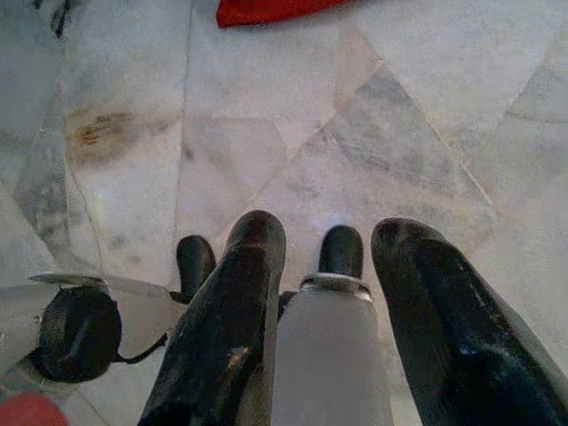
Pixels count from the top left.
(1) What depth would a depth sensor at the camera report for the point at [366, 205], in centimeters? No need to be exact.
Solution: 61
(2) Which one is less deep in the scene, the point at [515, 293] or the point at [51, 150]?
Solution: point at [515, 293]
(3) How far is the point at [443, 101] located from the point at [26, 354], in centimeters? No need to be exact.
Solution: 62
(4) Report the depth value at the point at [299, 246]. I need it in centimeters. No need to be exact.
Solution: 63
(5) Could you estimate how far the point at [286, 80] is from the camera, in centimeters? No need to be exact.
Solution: 62
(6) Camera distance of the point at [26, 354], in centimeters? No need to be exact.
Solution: 28
